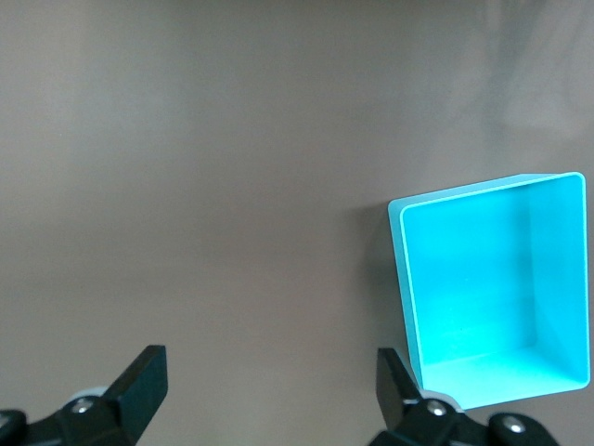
depth at the point at [255, 94]: 52.6 centimeters
direct distance the point at [33, 19]–the point at [562, 377]: 91.6 centimeters
estimated depth of the point at [499, 221]: 55.7 centimeters
the point at [552, 171] distance from lens: 55.2 centimeters
the point at [538, 128] depth (from camera): 54.6 centimeters
distance camera to the point at [190, 39]: 51.2 centimeters
the point at [33, 19] depth: 50.3 centimeters
